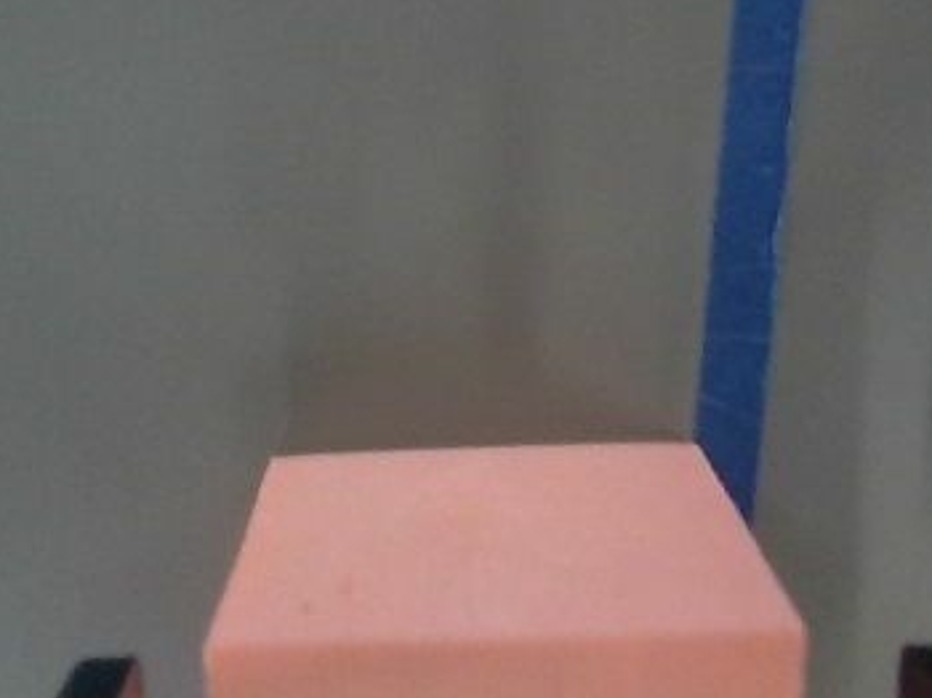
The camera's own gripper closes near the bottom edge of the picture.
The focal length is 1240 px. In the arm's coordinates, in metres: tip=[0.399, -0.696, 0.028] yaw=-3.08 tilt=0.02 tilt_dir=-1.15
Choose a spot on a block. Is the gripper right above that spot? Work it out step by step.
Block: at (501, 646)
Spot straight below the gripper: (513, 681)
Error right in the picture ~ -0.004 m
Error up in the picture ~ 0.022 m
Picture right, in the arm's axes = (cos(yaw), sin(yaw)) = (cos(-3.08), sin(-3.08)) = (-0.998, -0.062)
Picture up, in the arm's axes = (-sin(yaw), cos(yaw)) = (0.062, -0.998)
Move = error right * picture right + error up * picture up = -0.004 * (-0.998, -0.062) + 0.022 * (0.062, -0.998) = (0.005, -0.022) m
Target = tip + move = (0.399, -0.696) + (0.005, -0.022) = (0.404, -0.718) m
Length of the move = sqrt(0.005**2 + (-0.022)**2) = 0.023 m
Lined up (within 0.02 m)? 0.023 >= 0.02, so no
